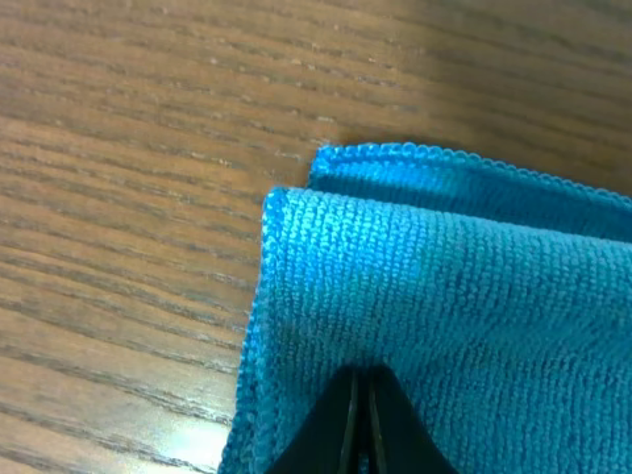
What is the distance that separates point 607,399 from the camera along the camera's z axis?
8.4 centimetres

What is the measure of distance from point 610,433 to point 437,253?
2.12 inches

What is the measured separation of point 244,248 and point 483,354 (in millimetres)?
61

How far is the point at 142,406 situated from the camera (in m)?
0.10

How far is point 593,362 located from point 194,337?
90 mm

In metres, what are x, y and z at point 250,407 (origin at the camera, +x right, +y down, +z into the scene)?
(-0.014, 0.038, 0.096)

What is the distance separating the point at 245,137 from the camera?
0.362 feet

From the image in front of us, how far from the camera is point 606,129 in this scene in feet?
0.33

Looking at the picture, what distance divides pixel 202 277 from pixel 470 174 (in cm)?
6.8

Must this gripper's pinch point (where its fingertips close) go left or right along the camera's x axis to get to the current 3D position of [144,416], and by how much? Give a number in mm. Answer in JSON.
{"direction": "left", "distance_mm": 49}

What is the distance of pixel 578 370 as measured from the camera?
8.5 centimetres

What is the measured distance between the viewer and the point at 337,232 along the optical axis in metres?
0.09

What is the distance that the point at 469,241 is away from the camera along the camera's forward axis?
8.5 centimetres

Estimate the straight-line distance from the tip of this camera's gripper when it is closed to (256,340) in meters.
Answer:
0.03

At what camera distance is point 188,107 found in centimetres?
11.3

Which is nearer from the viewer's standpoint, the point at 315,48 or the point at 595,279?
the point at 595,279

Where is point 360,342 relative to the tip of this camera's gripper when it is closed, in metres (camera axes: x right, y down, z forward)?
(0.000, -0.011, -0.005)

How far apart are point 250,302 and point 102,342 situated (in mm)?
37

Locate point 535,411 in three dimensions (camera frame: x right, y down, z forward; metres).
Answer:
(0.047, 0.038, 0.087)

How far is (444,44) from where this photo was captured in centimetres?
10.8

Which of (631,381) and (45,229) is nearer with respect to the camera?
(631,381)

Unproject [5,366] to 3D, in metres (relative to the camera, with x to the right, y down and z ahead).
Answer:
(-0.073, 0.031, 0.109)

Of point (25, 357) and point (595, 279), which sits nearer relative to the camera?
point (595, 279)

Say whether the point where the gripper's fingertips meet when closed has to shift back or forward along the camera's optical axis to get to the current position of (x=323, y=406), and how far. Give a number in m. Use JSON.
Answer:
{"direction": "back", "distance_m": 0.021}

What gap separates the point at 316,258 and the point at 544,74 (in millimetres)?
76
